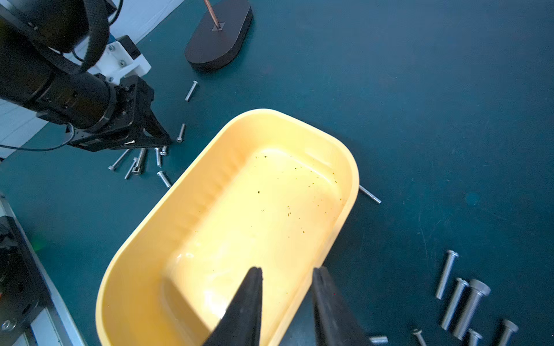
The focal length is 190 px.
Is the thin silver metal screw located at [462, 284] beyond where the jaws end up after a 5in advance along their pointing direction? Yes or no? No.
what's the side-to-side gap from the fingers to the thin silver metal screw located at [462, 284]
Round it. Roughly 7in right.
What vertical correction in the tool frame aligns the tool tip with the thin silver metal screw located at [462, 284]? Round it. It's 3in down.
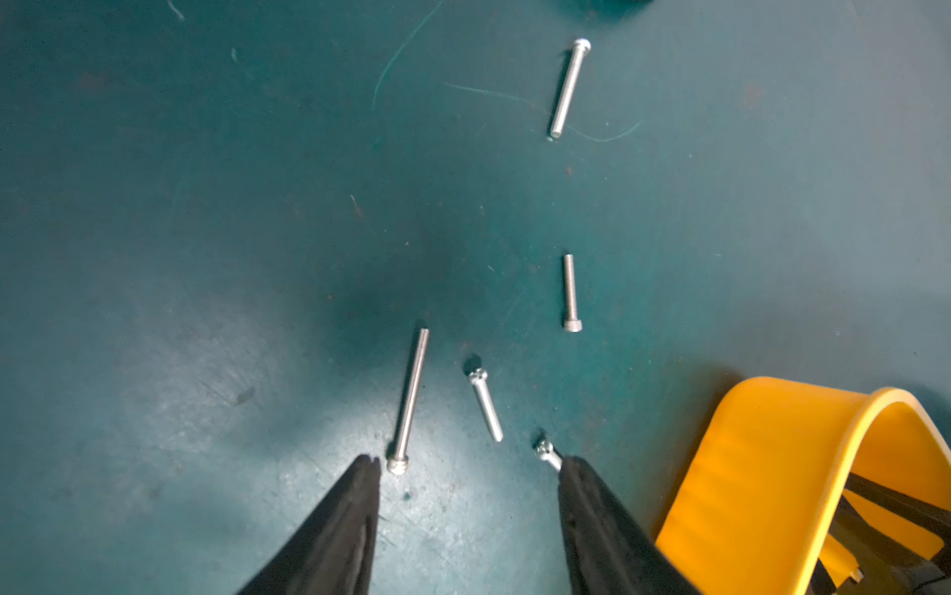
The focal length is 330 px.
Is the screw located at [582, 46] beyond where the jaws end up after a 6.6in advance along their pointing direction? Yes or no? No.
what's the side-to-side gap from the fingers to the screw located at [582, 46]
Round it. Roughly 2in right.
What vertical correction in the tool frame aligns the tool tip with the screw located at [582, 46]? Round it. It's 4in up.
